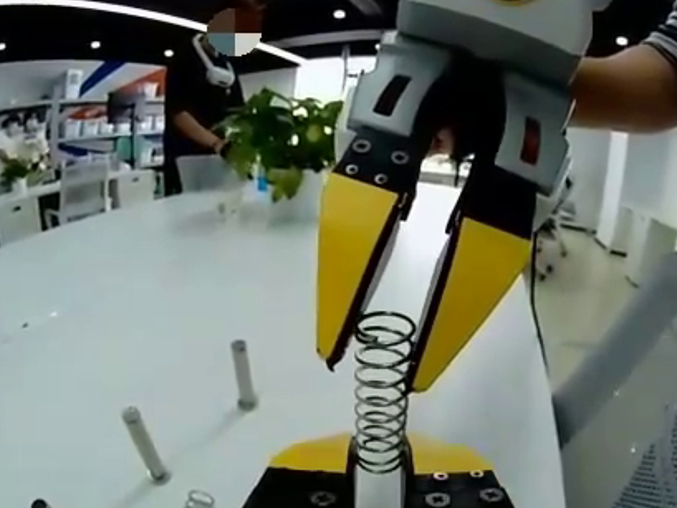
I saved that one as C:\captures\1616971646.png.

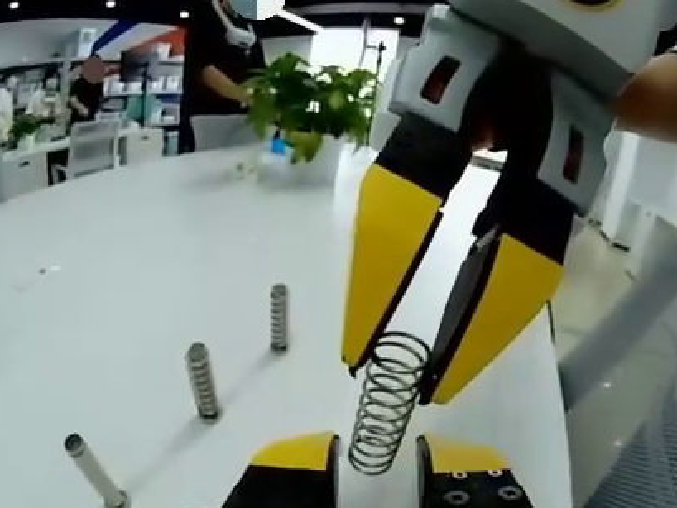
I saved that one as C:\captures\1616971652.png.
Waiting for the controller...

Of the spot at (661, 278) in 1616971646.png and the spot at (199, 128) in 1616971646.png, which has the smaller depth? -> spot at (661, 278) in 1616971646.png
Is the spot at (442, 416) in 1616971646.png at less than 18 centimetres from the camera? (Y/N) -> N
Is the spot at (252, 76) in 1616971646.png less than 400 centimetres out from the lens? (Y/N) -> N
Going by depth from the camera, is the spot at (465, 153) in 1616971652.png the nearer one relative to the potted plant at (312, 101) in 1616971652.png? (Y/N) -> Y
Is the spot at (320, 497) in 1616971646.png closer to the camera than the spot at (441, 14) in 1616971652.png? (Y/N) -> Y
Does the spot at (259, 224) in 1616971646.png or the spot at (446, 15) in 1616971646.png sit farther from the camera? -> spot at (259, 224) in 1616971646.png
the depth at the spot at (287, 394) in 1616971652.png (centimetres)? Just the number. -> 23.1
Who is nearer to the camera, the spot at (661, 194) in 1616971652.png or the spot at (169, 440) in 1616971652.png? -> spot at (169, 440) in 1616971652.png
